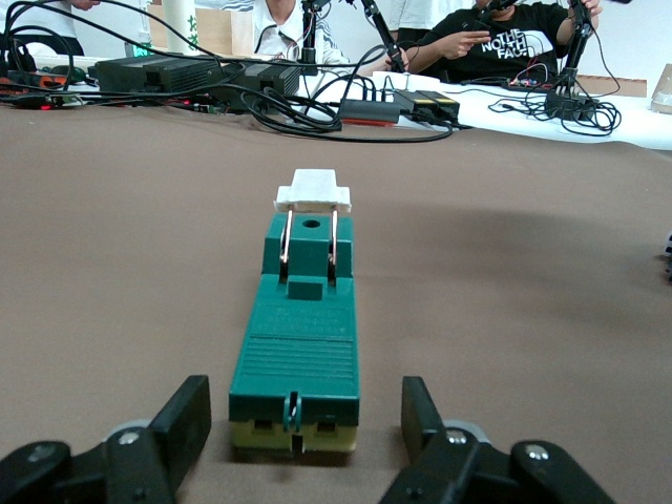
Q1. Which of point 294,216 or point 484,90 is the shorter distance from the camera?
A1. Point 294,216

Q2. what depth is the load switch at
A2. 6.1 inches

